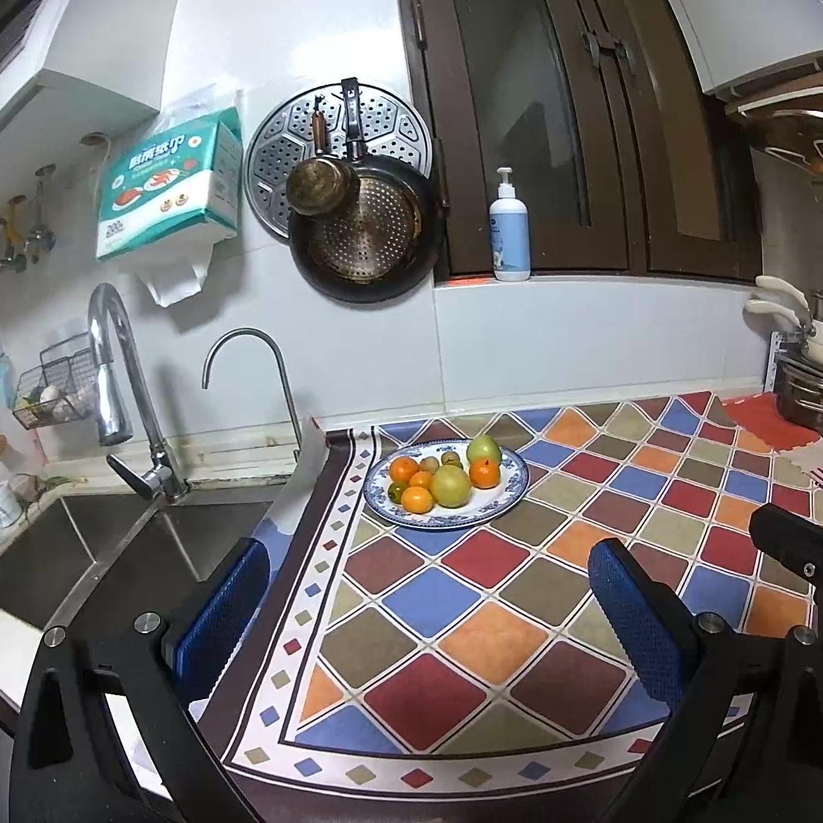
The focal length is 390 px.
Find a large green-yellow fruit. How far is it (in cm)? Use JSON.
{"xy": [451, 486], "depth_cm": 45.1}
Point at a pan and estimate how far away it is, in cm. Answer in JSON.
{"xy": [364, 241], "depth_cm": 49.0}
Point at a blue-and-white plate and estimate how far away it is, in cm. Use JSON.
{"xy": [500, 507], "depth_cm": 44.1}
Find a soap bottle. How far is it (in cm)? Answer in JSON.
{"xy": [511, 235], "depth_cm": 53.6}
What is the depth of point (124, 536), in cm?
48.3
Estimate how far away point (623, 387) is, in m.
0.634
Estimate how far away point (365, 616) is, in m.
0.324
